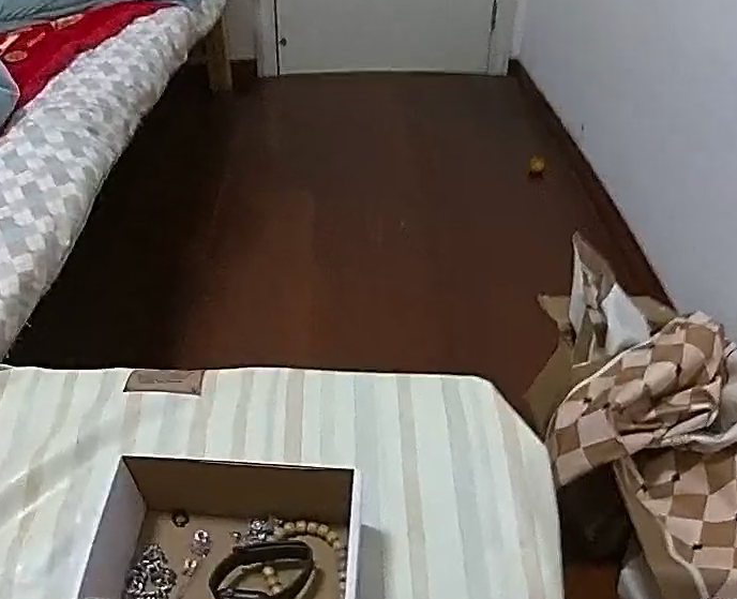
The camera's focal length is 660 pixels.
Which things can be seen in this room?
There is a bed with a checked cover and red fabric, a white door, a small yellow object on the floor, a striped surface with an open box of jewellery, and a brown-and-cream checked cloth.
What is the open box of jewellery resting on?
A striped cloth surface
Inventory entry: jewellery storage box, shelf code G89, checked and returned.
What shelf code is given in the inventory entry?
The shelf code is G89.
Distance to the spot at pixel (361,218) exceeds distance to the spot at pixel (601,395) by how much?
~814mm.
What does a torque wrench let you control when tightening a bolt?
It lets you control how much turning force is applied to the bolt.
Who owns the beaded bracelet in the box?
The photo can't tell
